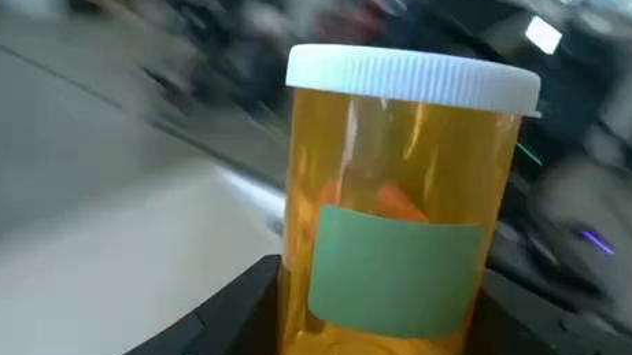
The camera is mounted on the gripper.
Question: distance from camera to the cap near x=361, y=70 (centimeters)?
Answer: It's roughly 6.8 centimeters from the lens.

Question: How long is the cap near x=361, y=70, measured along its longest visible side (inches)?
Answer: I'd guess 1.7 inches.

